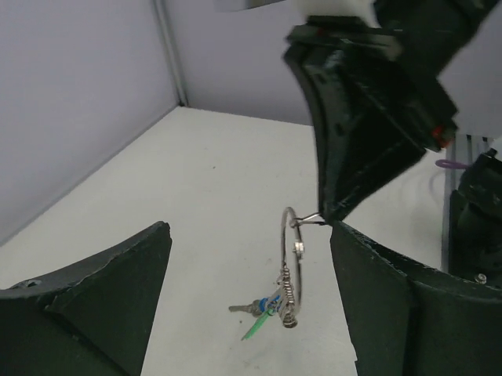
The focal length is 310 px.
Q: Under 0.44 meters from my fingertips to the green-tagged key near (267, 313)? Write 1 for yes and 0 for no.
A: 1
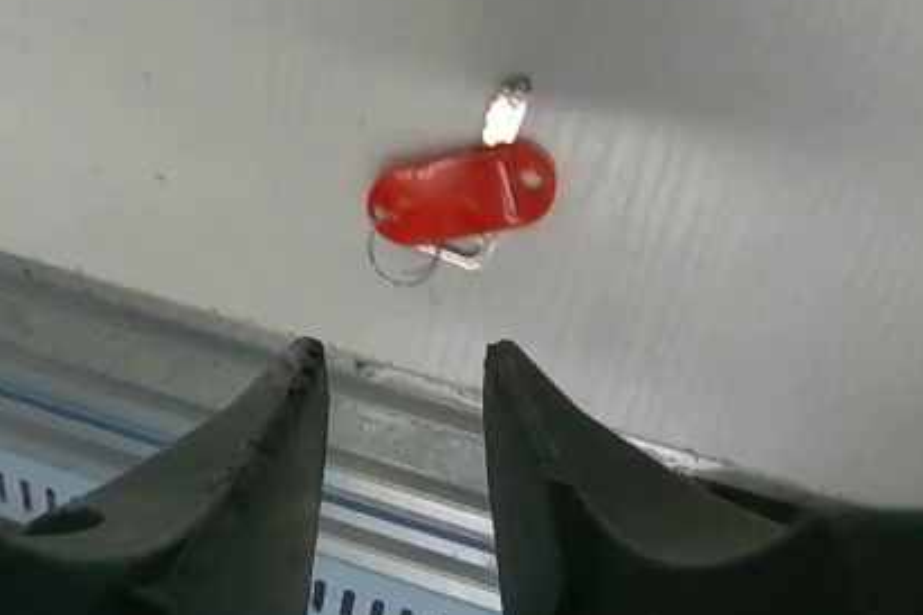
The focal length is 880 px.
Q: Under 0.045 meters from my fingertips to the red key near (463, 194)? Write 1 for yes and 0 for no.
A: 0
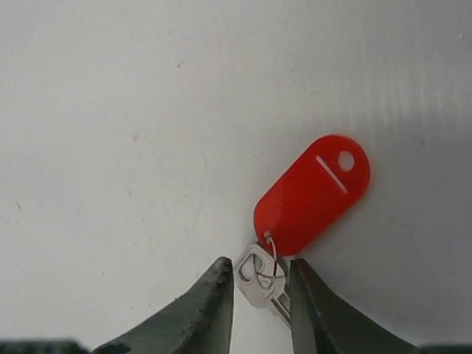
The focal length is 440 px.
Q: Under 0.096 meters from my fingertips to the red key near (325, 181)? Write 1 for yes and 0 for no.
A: 1
